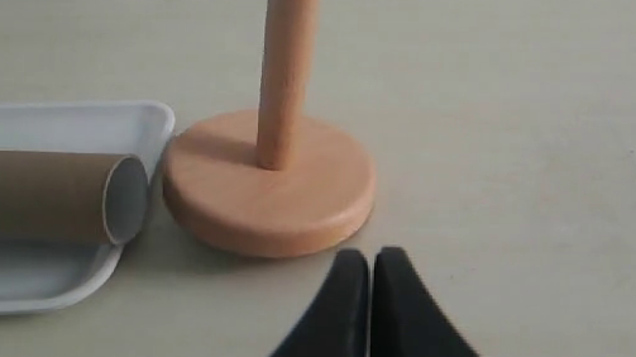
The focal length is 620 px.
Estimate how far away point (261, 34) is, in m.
0.597
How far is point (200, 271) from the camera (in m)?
0.350
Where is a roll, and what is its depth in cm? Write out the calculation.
Location: (39, 196)
Edge pixels: (58, 241), (61, 153)
Apparent span = sqrt((61 - 58)**2 + (241 - 153)**2) = 88 px
Real span ~ 4.8 cm
Distance = focal length * real span / apparent span = 620 * 4.8 / 88 = 33.8 cm
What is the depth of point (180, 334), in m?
0.316
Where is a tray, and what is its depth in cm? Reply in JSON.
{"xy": [19, 279], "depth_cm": 34.7}
